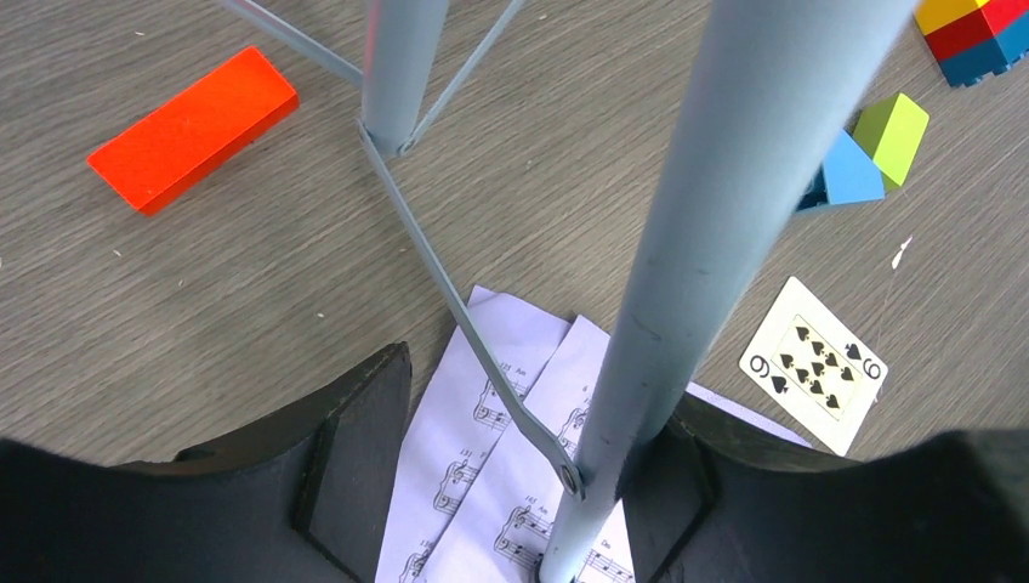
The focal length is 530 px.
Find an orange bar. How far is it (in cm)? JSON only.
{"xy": [169, 151], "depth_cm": 19.7}
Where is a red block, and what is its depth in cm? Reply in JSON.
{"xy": [966, 39], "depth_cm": 32.0}
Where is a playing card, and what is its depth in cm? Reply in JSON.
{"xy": [808, 361], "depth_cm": 29.1}
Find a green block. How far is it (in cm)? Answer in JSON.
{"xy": [894, 120], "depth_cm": 29.1}
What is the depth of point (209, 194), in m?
0.212
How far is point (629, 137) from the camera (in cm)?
26.9
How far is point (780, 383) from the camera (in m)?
0.285
